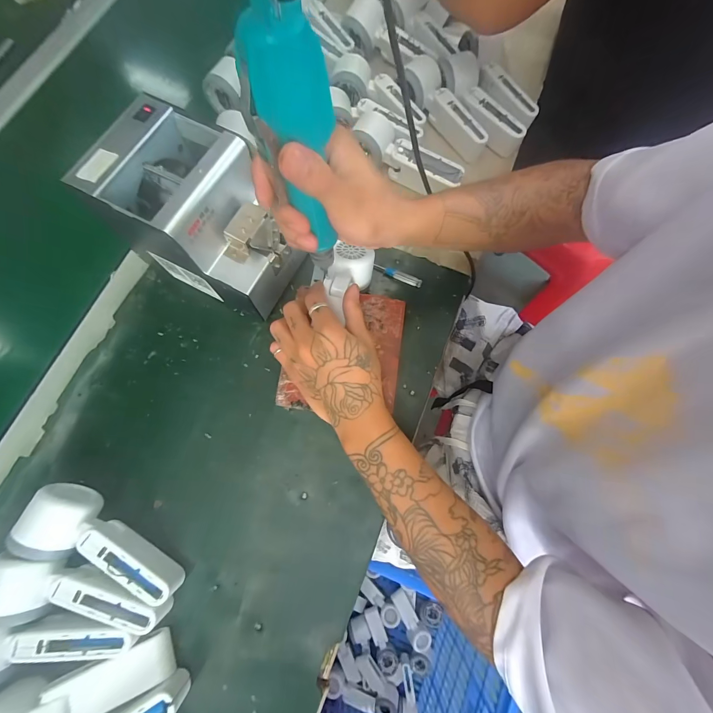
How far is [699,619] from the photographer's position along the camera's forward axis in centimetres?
17.1

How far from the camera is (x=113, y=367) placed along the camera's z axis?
15.39 inches

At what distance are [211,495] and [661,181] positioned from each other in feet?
1.69

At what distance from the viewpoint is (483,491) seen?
0.48 m

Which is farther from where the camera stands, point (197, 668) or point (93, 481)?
point (93, 481)

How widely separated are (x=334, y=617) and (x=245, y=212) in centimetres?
42.5

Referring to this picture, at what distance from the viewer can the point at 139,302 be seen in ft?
1.36

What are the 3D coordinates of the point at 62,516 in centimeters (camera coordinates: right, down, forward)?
(-28.7, 15.6, 31.2)

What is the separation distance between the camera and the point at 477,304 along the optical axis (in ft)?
1.96

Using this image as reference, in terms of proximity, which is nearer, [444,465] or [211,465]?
[211,465]

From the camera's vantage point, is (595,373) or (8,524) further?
(8,524)

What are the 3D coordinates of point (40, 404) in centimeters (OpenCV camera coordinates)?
(-37.2, 5.6, 37.6)

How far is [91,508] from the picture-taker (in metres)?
0.33

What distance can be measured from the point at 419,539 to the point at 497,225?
312 mm

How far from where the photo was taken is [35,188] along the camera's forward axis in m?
0.83

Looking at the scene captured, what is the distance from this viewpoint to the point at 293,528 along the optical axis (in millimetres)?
353

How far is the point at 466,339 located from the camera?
0.58m

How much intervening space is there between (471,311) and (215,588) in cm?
55.1

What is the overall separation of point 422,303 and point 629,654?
358 millimetres

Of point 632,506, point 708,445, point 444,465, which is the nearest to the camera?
point 708,445

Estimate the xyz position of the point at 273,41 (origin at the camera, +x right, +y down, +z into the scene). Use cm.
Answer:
(-3.9, -14.9, 15.1)

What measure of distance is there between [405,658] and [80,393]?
1063mm

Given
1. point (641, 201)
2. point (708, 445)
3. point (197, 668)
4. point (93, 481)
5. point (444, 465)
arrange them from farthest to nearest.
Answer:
point (444, 465) > point (93, 481) > point (197, 668) > point (641, 201) > point (708, 445)
